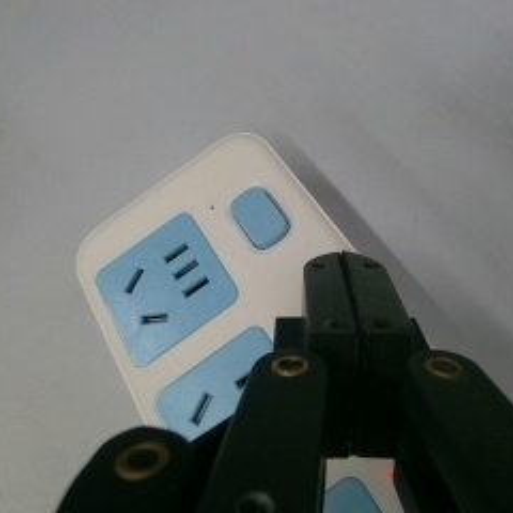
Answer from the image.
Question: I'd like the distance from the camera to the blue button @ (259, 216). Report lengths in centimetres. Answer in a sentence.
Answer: The camera sees the blue button @ (259, 216) at a depth of 12.9 cm.

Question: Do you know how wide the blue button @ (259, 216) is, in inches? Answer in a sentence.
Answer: For the blue button @ (259, 216), the width is 0.5 in.

